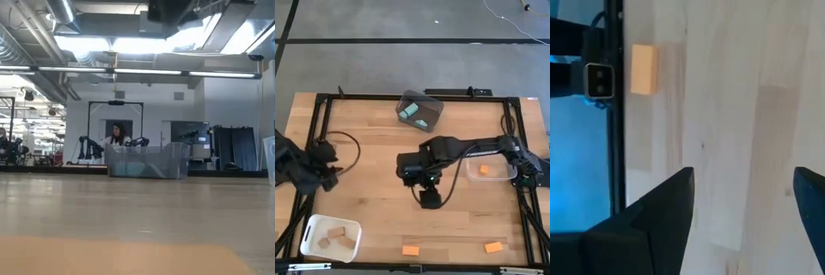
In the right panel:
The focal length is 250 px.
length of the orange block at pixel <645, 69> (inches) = 2.6
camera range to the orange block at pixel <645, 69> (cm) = 32.5
